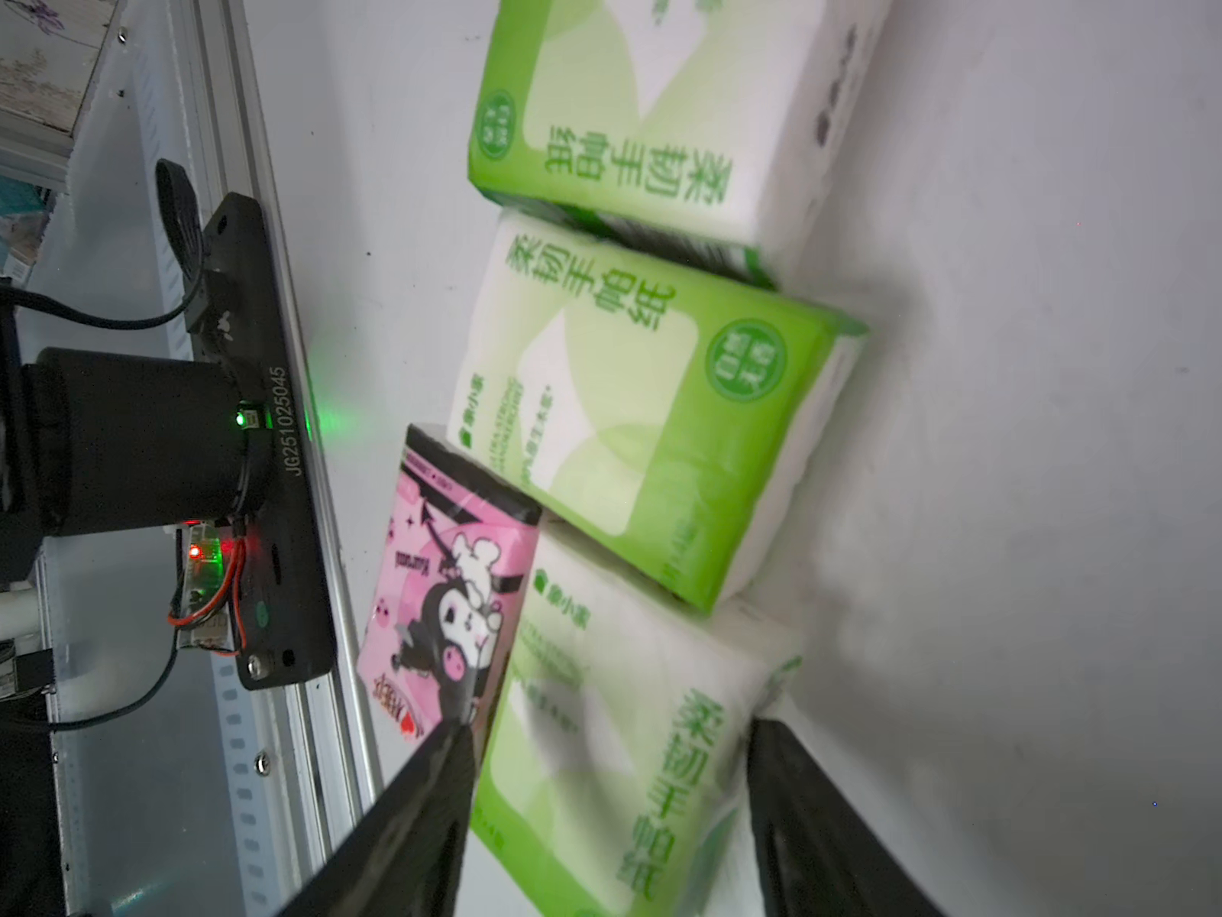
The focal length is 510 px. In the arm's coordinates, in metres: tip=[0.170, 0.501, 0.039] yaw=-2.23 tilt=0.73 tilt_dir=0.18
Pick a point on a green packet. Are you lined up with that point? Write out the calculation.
Green packet: pixel (601, 675)
Where the gripper would land if lowered vertically: (606, 743)
Gap right in the image ≈ -0.001 m
Gap up in the image ≈ 0.012 m
Image right, in the arm's axes = (cos(yaw), sin(yaw)) = (cos(-2.23), sin(-2.23)) = (-0.612, -0.790)
Image up, in the arm's axes = (-sin(yaw), cos(yaw)) = (0.790, -0.612)
Move = gap right × image right + gap up × image up = -0.001 × (-0.612, -0.790) + 0.012 × (0.790, -0.612) = (0.010, -0.007) m
New position = tip + move = (0.170, 0.501) + (0.010, -0.007) = (0.180, 0.494) m
Distance to move = √(0.010² + (-0.007)²) = 0.012 m
Lined up (within 0.02 m)? 0.012 < 0.02, so yes
